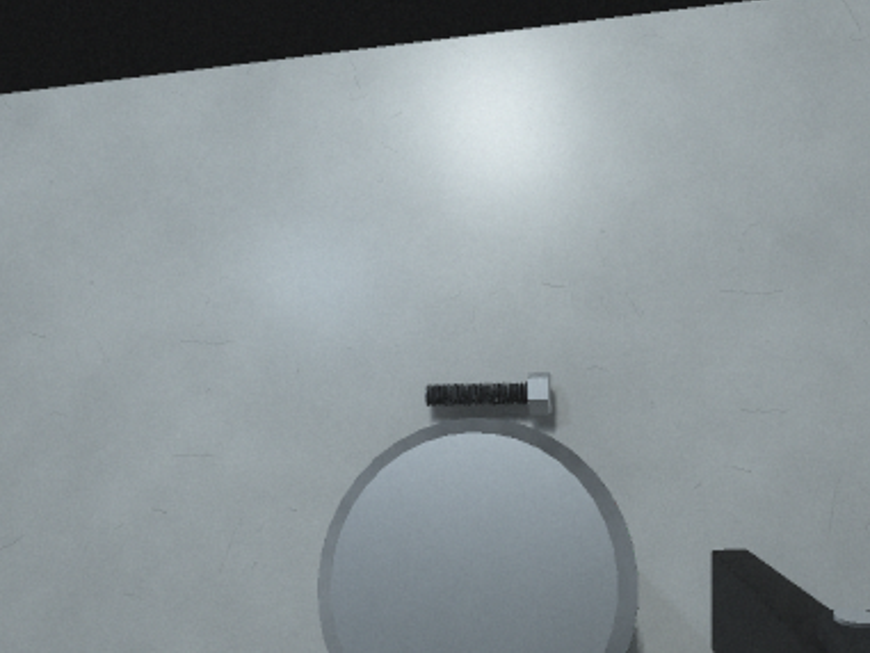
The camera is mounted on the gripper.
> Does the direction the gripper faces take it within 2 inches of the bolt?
Yes
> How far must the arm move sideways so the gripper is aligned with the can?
Approximately 0.8 inches right.
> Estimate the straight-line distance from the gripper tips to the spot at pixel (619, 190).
9.3 inches, roughly.
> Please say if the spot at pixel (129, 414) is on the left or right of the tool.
That's left.
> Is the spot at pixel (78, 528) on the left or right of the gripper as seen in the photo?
Hmm, left.
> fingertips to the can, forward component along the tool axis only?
2.1 inches more.
